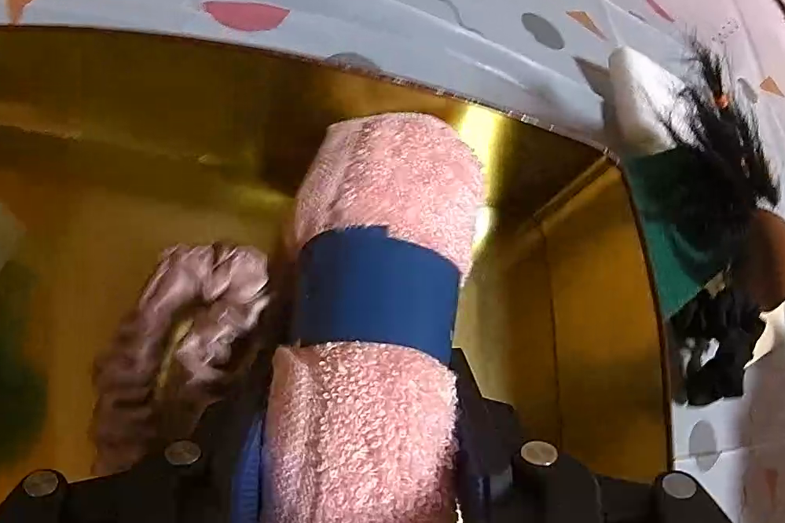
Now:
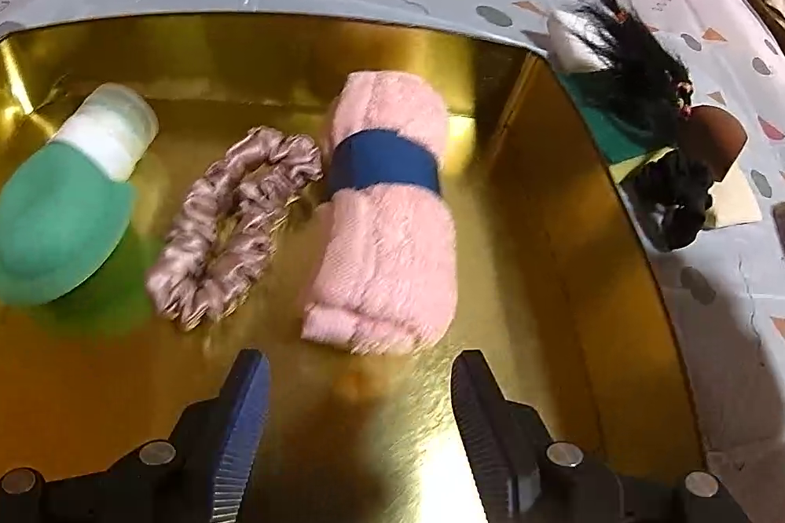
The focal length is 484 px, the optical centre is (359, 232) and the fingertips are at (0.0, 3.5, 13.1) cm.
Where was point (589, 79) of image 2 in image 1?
[656, 170]
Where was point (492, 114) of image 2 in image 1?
[525, 206]
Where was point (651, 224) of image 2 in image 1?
[677, 369]
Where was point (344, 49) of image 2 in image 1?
[324, 90]
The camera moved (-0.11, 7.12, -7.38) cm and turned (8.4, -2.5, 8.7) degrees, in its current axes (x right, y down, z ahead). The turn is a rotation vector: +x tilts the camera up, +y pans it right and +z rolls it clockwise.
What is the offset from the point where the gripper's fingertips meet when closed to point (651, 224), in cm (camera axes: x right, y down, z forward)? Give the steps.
Match in image 1: (677, 369)
Lens distortion: too large to triangulate
Depth by eye ≈ 24.4 cm
Right of the camera ≈ 16.9 cm
Down from the camera ≈ -0.4 cm
Offset = (right, down, depth) − fingertips = (16.9, -0.4, 24.4) − (0.0, 3.5, 13.1) = (16.9, -3.9, 11.3) cm
Between the fingers? no
